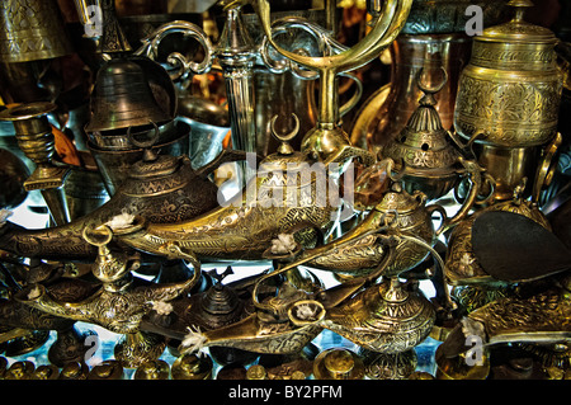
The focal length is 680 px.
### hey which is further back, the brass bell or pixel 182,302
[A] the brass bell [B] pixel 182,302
[A] the brass bell

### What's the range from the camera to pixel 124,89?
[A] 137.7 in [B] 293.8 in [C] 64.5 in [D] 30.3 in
[D] 30.3 in

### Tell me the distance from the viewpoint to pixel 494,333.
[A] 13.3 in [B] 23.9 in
[B] 23.9 in

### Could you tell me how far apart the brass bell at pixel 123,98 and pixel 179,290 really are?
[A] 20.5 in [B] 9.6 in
[B] 9.6 in

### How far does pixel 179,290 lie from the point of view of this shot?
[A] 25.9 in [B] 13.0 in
[A] 25.9 in

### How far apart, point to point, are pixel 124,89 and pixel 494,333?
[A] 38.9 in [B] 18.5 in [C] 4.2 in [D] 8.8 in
[B] 18.5 in

